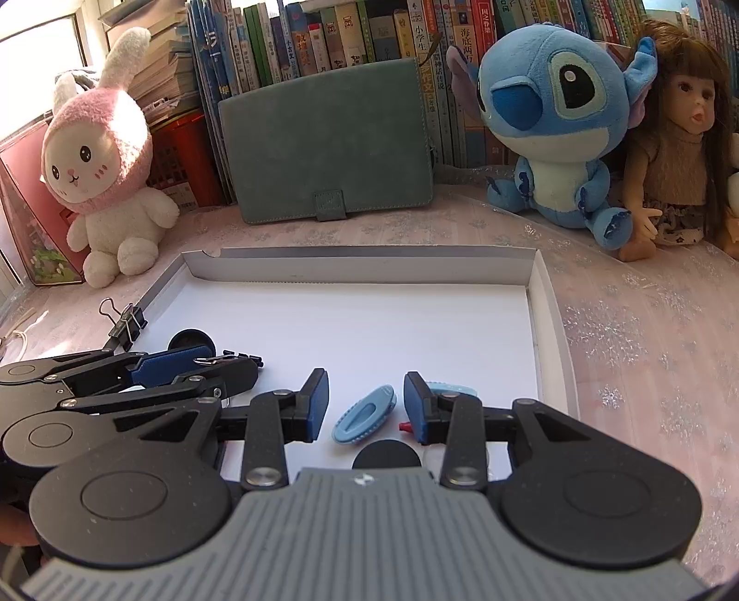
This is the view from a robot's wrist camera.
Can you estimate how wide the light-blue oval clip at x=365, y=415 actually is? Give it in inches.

Around 0.7 inches.

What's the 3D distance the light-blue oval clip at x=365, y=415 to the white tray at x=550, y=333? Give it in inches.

Around 4.3 inches.

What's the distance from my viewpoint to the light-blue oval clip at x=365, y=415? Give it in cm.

Around 16.7 centimeters.

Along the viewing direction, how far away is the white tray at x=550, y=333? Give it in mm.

Around 171 millimeters.

